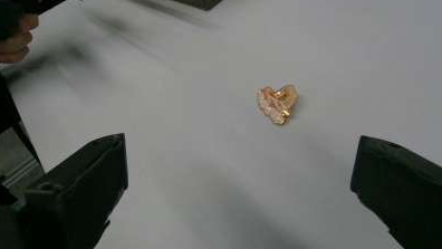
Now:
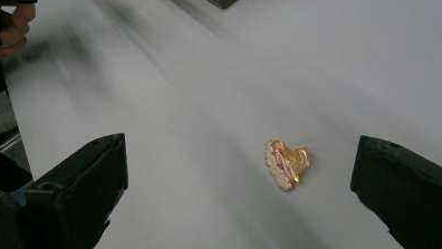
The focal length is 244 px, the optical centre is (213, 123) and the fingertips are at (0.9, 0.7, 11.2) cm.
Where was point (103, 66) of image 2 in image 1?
[103, 63]
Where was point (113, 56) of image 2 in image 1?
[111, 55]
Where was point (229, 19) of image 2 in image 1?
[213, 17]
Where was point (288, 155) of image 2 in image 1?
[278, 95]
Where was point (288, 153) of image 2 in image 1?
[278, 94]
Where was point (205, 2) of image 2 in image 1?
[190, 8]
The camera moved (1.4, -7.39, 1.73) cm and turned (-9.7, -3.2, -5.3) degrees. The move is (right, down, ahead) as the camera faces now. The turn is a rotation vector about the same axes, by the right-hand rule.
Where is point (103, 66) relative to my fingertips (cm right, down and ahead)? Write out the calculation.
Same point in image 1: (103, 63)
Lens distortion: small
Corrected for the turn = (103, 63) rotated by (9.7, 3.2, 5.3) degrees = (121, 9)
Disparity in y = 9 - 66 = -57 px
Pixels from centre = 9 - 123 = -114 px
Depth = (focal length * move down - pixels from centre * move ahead) / disparity = (244 * (-7.39) - (-114) * 1.73) / (-57) = (-1803.16 - (-197.22)) / (-57) = -1605.94 / (-57) = 28.2 cm
Right of the camera ~ -12.9 cm
Down from the camera ~ -6.7 cm
From the fingertips = (right, down, depth) - fingertips = (-12.9, -6.7, 28.2) - (0.9, 0.7, 11.2) = (-13.8, -7.4, 17.0) cm
Is that point where the fingertips would close? no
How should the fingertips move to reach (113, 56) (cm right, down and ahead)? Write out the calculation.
Same point in image 1: (111, 55)
Lens distortion: small
Corrected for the turn = (111, 55) rotated by (9.7, 3.2, 5.3) degrees = (129, 1)
Disparity in y = 1 - 56 = -55 px
Pixels from centre = 1 - 123 = -122 px
Depth = (focal length * move down - pixels from centre * move ahead) / disparity = (244 * (-7.39) - (-122) * 1.73) / (-55) = (-1803.16 - (-211.06)) / (-55) = -1592.1 / (-55) = 28.9 cm
Right of the camera ~ -12.0 cm
Down from the camera ~ -8.0 cm
From the fingertips = (right, down, depth) - fingertips = (-12.0, -8.0, 28.9) - (0.9, 0.7, 11.2) = (-12.9, -8.7, 17.7) cm
Is that point where the fingertips would close? no
